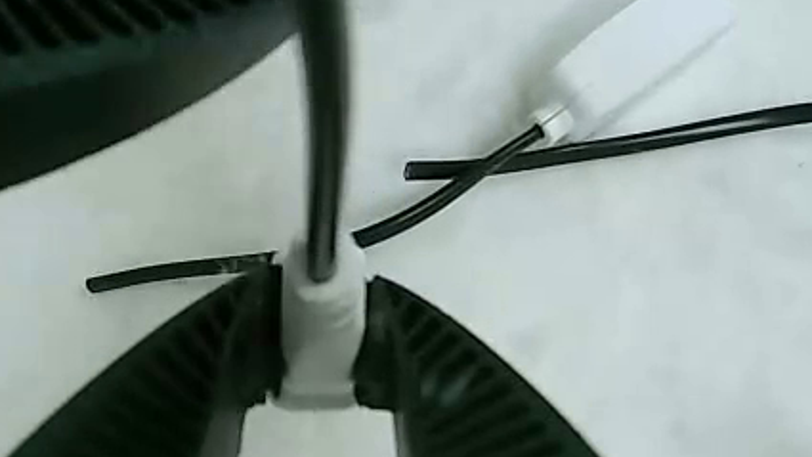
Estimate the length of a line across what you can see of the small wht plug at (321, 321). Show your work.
True size ≈ 1.3 cm
Edges: (280, 321), (364, 322)
Apparent size = √((364 - 280)² + (322 - 321)²) = 84 px
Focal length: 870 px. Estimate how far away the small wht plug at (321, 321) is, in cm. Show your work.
Depth = focal length × true size / apparent size = 870 × 1.3 / 84 = 13.5 cm
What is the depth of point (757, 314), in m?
0.212
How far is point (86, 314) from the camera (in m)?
0.245
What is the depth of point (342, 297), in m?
0.126
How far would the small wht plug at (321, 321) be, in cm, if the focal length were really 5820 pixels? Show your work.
Depth = focal length × true size / apparent size = 5820 × 1.3 / 84 = 90.1 cm
